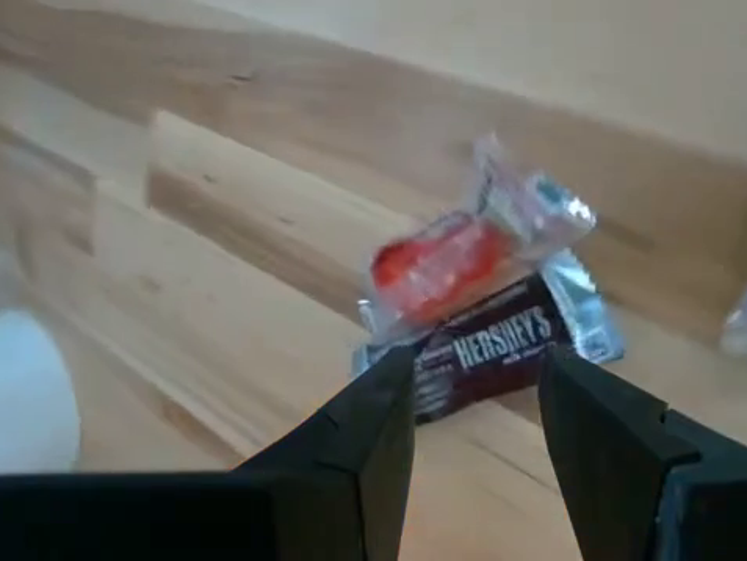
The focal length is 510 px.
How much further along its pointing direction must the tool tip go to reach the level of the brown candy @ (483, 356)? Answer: 3.3 centimeters
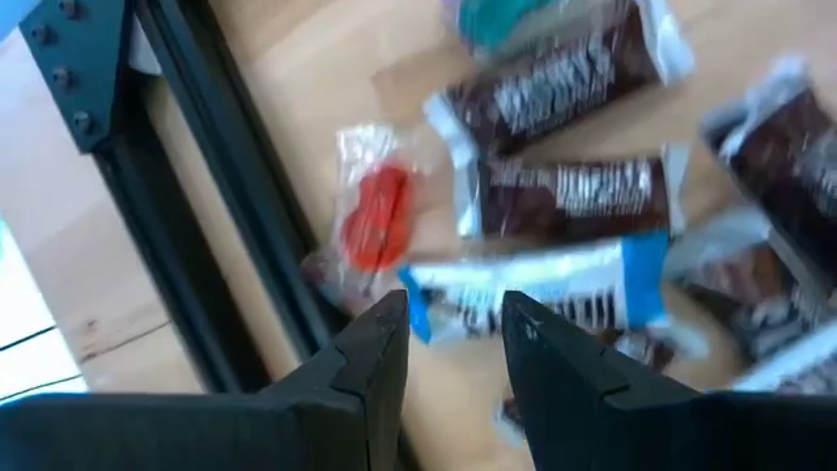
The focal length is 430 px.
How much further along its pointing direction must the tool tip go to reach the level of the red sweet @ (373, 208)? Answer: 6.2 centimeters
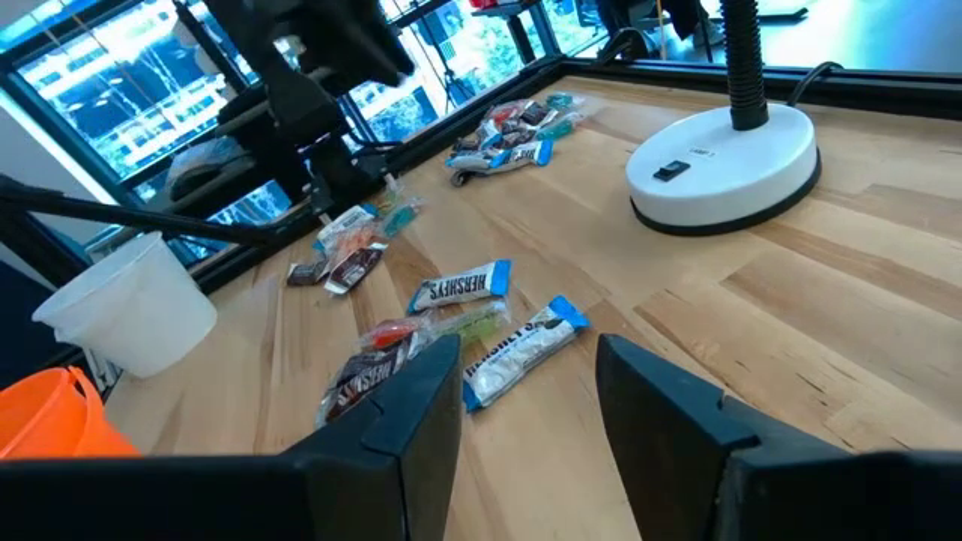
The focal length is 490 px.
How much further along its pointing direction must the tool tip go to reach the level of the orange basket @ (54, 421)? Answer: 13.1 centimeters
